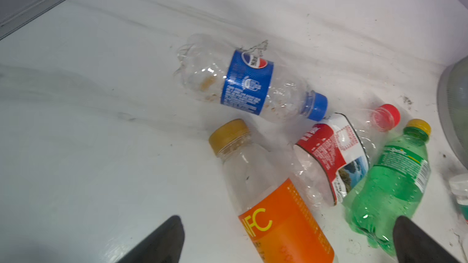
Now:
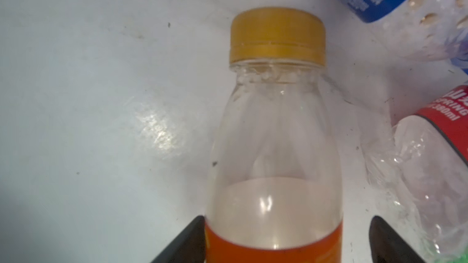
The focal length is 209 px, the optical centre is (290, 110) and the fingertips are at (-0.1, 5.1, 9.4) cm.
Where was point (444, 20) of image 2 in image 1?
[279, 107]
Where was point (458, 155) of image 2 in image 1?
[308, 153]
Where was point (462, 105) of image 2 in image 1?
[310, 133]
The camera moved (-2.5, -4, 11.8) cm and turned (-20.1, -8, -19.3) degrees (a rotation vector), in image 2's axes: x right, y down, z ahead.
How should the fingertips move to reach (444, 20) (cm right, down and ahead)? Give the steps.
Match in image 1: (279, 107)
Lens distortion: small
Corrected for the turn = (279, 107) rotated by (20.1, 8, 19.3) degrees = (323, 33)
Parallax in x = 323 - 444 = -121 px
Pixels from centre = 323 - 290 = 33 px
Depth = (focal length × move right - pixels from centre × move ahead) / parallax = (209 × (-2.5) - 33 × 11.8) / (-121) = (-522.5 - 389.4) / (-121) = -911.9 / (-121) = 7.5 cm
Right of the camera ≈ 5.6 cm
Down from the camera ≈ -3.0 cm
From the fingertips = (right, down, depth) - fingertips = (5.6, -3.0, 7.5) - (-0.1, 5.1, 9.4) = (5.7, -8.1, -1.9) cm
If I closed now, would that point be between the fingertips? no
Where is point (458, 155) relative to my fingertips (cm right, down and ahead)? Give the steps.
Match in image 1: (308, 153)
Lens distortion: small
Corrected for the turn = (308, 153) rotated by (20.1, 8, 19.3) degrees = (334, 89)
Parallax in x = 334 - 458 = -124 px
Pixels from centre = 334 - 290 = 44 px
Depth = (focal length × move right - pixels from centre × move ahead) / parallax = (209 × (-2.5) - 44 × 11.8) / (-124) = (-522.5 - 519.2) / (-124) = -1041.7 / (-124) = 8.4 cm
Right of the camera = (x - centre x) × depth / focal length = (458 - 290) × 8.4 / 209 = 6.8 cm
Down from the camera = (y - centre y) × depth / focal length = (155 - 110) × 8.4 / 209 = 1.8 cm
From the fingertips = (right, down, depth) - fingertips = (6.8, 1.8, 8.4) - (-0.1, 5.1, 9.4) = (6.9, -3.3, -1.0) cm
If I closed now, would that point be between the fingertips? no
